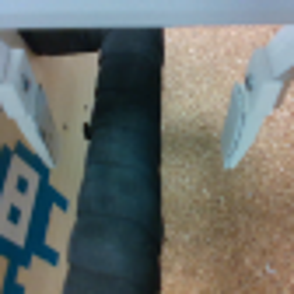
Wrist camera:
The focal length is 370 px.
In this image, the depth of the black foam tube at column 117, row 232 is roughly 0.113 m.
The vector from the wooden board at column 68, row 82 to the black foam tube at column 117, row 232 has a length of 0.160 m.
